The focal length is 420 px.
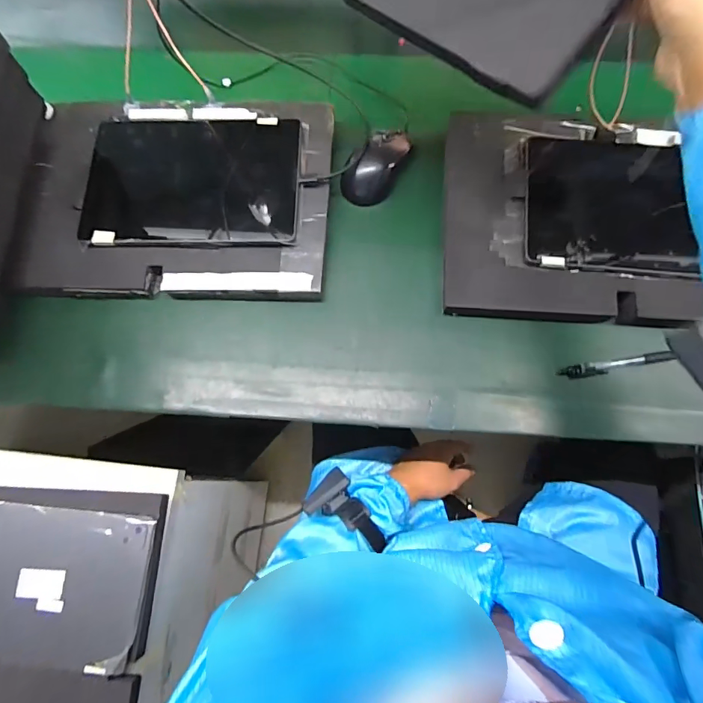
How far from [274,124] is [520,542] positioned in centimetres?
55.9

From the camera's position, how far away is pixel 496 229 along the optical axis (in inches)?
18.80

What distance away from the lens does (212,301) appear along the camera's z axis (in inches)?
19.35

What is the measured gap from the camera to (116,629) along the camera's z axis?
470 millimetres

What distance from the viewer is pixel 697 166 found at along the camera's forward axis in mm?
293

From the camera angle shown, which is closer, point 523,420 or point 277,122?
point 523,420

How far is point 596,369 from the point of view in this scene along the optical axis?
452 mm

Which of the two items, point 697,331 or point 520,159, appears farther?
point 520,159

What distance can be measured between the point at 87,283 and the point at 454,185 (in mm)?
446

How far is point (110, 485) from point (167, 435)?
0.402ft

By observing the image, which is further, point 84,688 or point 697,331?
point 84,688

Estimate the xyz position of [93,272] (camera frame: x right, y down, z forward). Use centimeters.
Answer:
(-29.8, -9.1, 48.6)

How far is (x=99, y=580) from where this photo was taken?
48.8cm

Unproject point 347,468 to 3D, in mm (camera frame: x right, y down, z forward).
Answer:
(-5, 163, 580)

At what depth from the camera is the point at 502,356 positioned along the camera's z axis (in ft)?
1.53

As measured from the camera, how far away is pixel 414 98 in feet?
1.73

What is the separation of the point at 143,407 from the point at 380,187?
1.254ft

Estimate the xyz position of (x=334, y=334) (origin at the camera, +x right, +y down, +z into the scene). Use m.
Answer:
(-0.019, -0.019, 0.482)

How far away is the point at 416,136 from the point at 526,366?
1.066 ft

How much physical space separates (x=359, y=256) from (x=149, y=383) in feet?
0.91

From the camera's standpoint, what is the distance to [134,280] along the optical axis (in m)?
0.48
